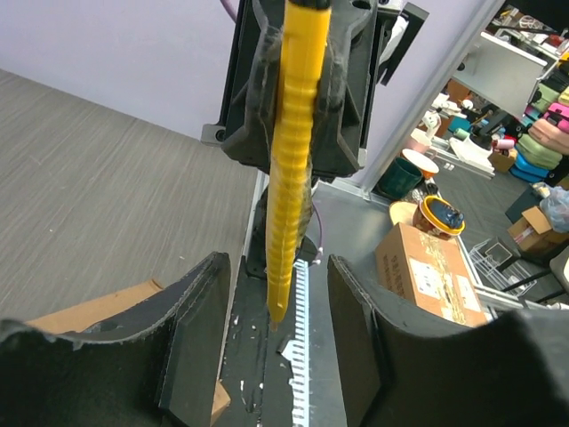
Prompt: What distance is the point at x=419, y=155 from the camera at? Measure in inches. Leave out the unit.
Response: 40.7

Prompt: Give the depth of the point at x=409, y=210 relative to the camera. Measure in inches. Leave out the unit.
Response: 35.4

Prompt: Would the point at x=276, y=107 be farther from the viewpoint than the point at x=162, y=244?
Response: No

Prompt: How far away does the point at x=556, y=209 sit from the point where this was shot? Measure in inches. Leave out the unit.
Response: 114.7

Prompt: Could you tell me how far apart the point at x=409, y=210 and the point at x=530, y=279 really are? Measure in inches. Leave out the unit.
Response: 84.6

